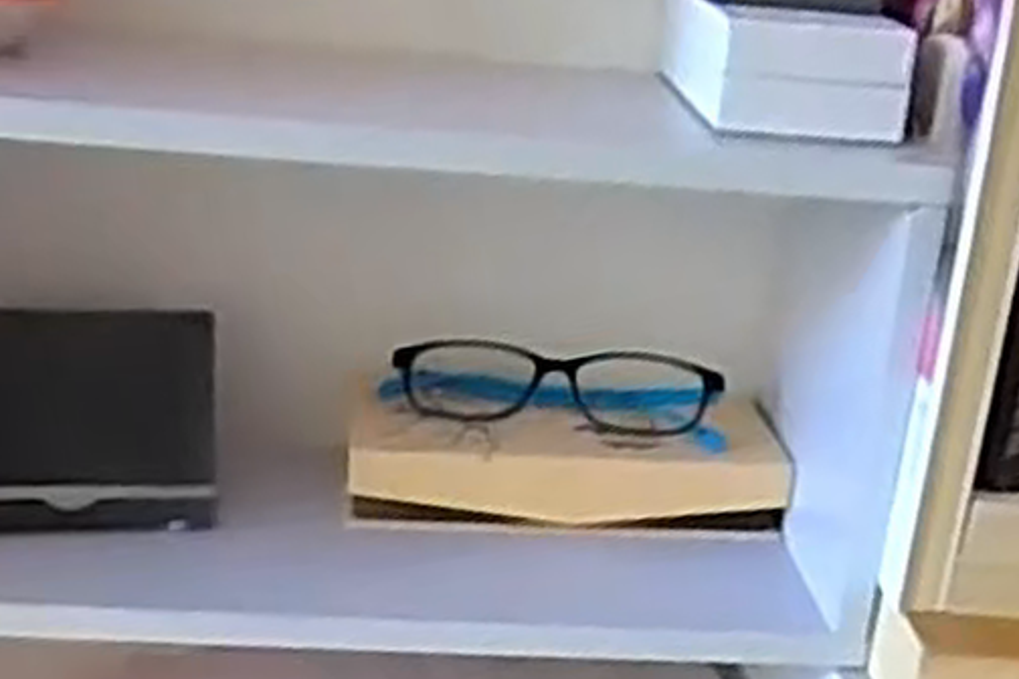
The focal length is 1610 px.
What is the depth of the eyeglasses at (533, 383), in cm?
62.1
